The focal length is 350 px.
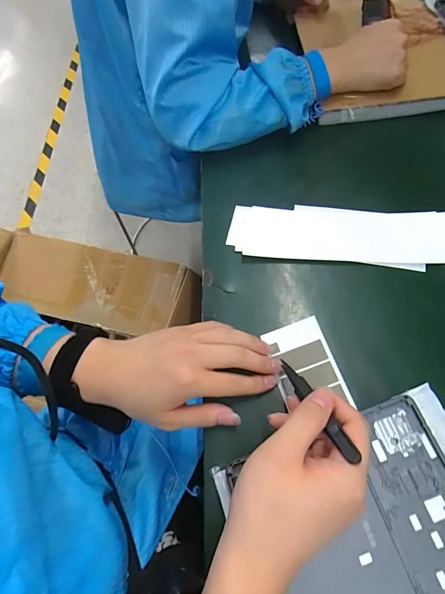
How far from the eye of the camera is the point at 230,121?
0.418 m

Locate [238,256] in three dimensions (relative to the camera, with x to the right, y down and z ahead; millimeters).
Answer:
(19, -46, 389)

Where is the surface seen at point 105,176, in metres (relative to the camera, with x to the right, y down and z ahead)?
(-0.268, -0.282, 0.822)

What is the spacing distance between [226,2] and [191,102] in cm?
11.0

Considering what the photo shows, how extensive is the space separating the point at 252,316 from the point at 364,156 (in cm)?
34.2

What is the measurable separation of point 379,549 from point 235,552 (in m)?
0.125

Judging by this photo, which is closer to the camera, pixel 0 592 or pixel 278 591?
pixel 0 592

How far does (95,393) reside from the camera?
1.017ft

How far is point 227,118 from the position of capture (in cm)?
41.4

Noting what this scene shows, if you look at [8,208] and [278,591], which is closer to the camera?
[278,591]

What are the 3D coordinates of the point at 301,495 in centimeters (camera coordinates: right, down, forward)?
(4.6, 11.3, 20.7)

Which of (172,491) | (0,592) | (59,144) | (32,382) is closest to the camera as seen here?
(0,592)

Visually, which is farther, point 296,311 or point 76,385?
point 296,311

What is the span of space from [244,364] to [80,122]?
173.8 centimetres

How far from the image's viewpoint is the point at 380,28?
413mm

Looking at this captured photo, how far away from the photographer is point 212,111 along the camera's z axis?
41.5 centimetres

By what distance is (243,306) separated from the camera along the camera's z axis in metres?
0.361

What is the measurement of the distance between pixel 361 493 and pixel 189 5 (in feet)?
1.472

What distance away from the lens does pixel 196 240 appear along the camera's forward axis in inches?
49.98

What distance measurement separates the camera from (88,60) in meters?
0.589

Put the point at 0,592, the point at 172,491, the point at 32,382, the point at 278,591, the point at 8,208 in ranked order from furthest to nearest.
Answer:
the point at 8,208, the point at 172,491, the point at 32,382, the point at 278,591, the point at 0,592

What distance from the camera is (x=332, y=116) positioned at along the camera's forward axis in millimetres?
451

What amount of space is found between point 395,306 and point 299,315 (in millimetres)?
97
